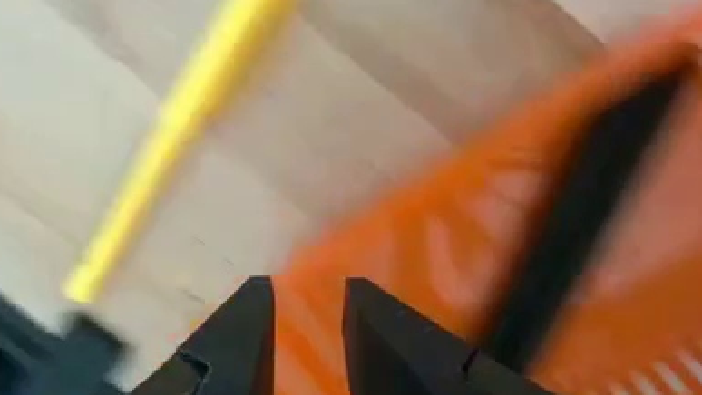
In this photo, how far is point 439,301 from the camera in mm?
191

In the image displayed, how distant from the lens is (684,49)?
16.5 centimetres

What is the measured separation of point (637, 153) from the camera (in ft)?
0.564

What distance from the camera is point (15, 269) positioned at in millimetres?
197

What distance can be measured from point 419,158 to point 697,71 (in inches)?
2.88

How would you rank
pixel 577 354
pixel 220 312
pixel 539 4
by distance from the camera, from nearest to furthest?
pixel 220 312 → pixel 539 4 → pixel 577 354

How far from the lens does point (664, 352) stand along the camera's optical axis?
0.624 ft

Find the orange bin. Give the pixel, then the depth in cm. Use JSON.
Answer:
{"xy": [699, 232], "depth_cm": 18.0}

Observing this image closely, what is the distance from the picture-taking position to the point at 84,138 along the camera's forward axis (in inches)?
7.16

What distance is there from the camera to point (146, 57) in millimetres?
174

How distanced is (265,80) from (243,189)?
0.035 meters

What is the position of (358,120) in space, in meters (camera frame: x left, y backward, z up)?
(-0.001, -0.176, 0.023)

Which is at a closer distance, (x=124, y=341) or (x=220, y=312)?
(x=220, y=312)

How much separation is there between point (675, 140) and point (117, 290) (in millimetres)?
176

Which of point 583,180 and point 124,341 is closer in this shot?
point 583,180

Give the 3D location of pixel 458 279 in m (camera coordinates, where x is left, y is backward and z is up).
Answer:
(-0.032, -0.189, -0.025)

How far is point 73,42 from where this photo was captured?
173 millimetres

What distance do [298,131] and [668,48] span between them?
0.099m
